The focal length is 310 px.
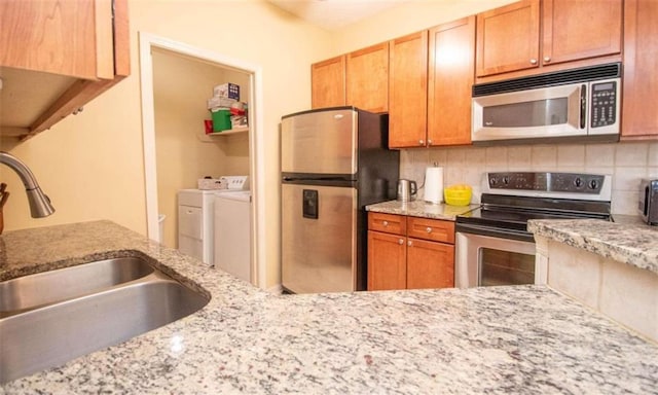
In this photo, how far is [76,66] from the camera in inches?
18.2

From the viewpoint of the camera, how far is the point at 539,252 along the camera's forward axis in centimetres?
78

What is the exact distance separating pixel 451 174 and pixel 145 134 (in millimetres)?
2292

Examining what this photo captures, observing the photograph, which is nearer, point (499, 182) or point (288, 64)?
point (499, 182)

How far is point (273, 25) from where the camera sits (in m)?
2.76

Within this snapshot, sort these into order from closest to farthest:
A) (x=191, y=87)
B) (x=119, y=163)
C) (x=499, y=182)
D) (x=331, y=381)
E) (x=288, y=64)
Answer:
(x=331, y=381) < (x=119, y=163) < (x=499, y=182) < (x=288, y=64) < (x=191, y=87)

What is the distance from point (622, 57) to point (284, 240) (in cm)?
254

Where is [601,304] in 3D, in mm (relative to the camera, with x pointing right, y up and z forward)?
(525, -207, 604)

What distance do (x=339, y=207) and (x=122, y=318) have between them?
169cm

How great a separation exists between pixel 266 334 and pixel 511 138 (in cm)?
205

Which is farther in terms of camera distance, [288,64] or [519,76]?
[288,64]

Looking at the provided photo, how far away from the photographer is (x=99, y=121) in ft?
6.03

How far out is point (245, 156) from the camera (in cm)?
380

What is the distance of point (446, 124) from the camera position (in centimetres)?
229

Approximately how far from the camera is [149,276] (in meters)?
0.96

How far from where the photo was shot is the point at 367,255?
247 centimetres

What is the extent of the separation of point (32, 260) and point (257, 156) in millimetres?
1774

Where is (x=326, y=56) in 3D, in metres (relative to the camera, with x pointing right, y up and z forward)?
(-0.03, 1.48, 3.28)

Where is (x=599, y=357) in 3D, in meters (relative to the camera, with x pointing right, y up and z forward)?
(0.40, -0.24, 0.46)

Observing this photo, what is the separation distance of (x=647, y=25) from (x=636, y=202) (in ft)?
3.18

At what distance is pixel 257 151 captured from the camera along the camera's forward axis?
268cm

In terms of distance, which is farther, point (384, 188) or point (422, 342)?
point (384, 188)

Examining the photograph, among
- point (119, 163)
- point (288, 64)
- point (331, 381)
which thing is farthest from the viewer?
point (288, 64)
